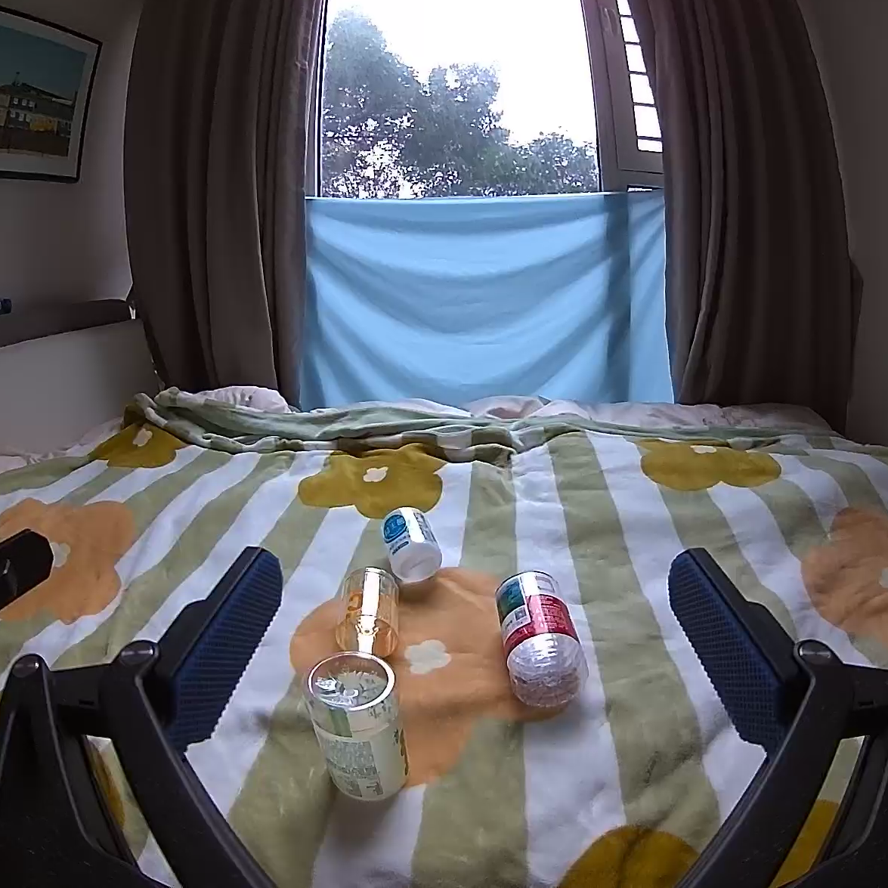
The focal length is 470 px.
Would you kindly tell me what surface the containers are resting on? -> A patterned blanket on a bed.
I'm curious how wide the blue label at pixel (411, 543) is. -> 5.8 cm
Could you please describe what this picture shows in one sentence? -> Two dark gripper jaws reach over a bed with a striped, flower-patterned blanket, on which several small bottles and clear containers are lying or standing, with a curtained window behind.
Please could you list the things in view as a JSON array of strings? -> ["white bottle with a blue label", "amber transparent container", "clear container with a pale label", "clear bottle with a red label", "striped floral blanket", "light blue cloth", "dark curtains", "window", "framed picture", "gripper jaws"]
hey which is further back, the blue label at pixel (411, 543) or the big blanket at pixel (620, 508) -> The big blanket
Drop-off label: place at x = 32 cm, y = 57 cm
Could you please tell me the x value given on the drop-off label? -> The x value on the label is 32 cm.
